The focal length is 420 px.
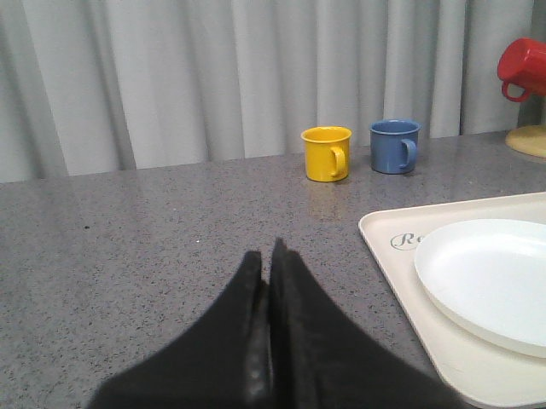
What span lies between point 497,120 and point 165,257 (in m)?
0.66

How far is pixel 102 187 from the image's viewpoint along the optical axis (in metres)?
0.69

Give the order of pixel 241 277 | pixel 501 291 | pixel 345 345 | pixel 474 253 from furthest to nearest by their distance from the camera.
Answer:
pixel 474 253, pixel 501 291, pixel 241 277, pixel 345 345

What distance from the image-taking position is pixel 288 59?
72.2cm

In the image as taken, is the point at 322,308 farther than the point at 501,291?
No

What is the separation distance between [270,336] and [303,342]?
0.03 meters

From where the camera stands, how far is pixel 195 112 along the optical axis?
0.73m

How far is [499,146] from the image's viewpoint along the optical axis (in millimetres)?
719

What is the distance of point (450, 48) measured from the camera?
0.73 m

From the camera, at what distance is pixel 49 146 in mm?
745

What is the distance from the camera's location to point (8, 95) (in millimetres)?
697

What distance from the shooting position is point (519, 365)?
0.30 metres

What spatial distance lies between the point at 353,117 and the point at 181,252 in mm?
434

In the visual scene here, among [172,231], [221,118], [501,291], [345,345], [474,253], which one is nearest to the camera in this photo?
[345,345]

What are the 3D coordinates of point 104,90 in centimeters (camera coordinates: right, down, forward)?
(-28.5, -16.0, 71.0)

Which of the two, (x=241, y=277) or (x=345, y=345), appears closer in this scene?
(x=345, y=345)

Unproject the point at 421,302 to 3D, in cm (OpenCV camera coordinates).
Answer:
(13.1, 10.4, 37.2)

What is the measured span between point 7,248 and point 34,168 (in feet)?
0.88

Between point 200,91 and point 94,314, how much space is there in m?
0.44

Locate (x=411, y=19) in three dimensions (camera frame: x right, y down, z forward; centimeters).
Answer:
(23.1, -27.9, 70.7)

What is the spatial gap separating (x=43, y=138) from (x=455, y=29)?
0.74 meters

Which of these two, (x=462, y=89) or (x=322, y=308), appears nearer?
(x=322, y=308)

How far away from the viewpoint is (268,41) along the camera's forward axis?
0.70 m
